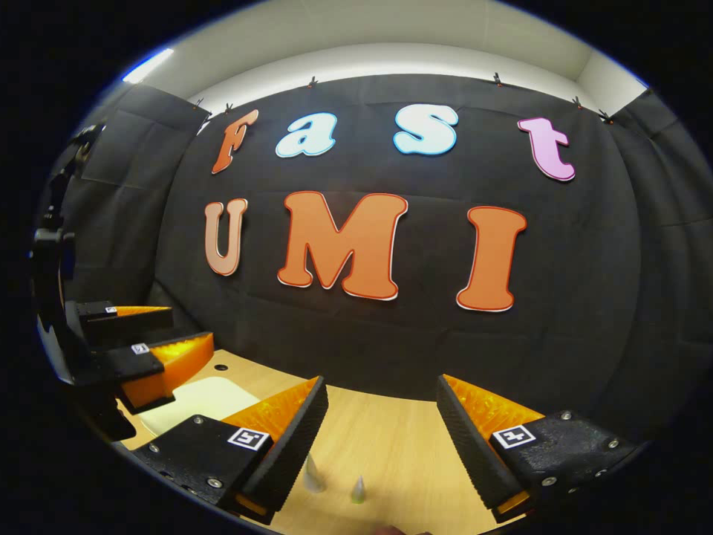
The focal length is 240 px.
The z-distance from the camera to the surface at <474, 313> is 20.4 inches.
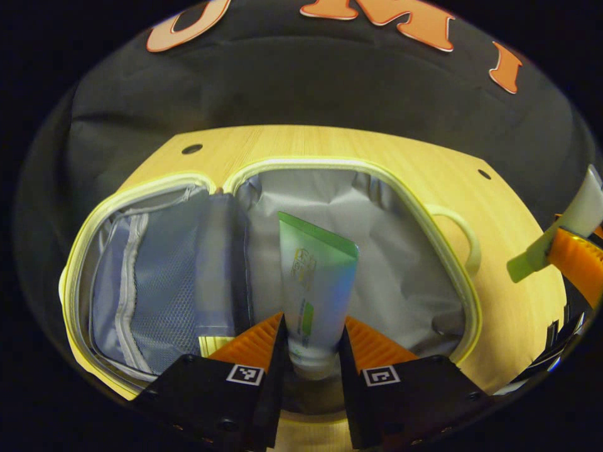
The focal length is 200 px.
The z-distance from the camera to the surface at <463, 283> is 5.6 inches.
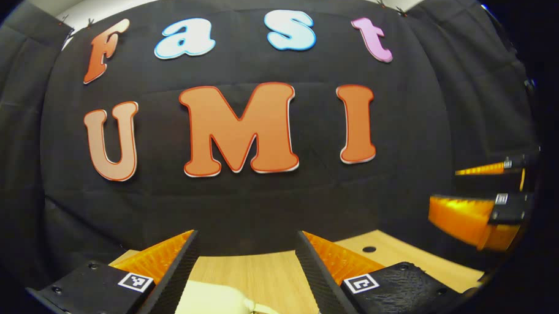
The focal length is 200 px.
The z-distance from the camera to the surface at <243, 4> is 17.4 inches.
